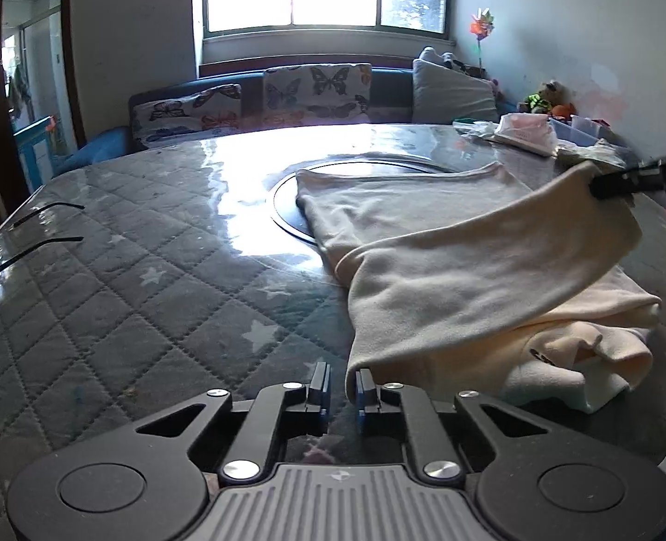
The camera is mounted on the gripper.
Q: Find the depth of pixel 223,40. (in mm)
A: 2039 mm or so.
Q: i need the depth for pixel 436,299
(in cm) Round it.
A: Roughly 17 cm.
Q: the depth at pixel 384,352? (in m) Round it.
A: Pixel 384,352 sits about 0.15 m away.
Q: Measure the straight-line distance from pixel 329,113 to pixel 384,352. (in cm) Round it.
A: Best guess: 185 cm.
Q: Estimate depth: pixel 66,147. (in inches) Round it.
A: It's roughly 97 in from the lens.
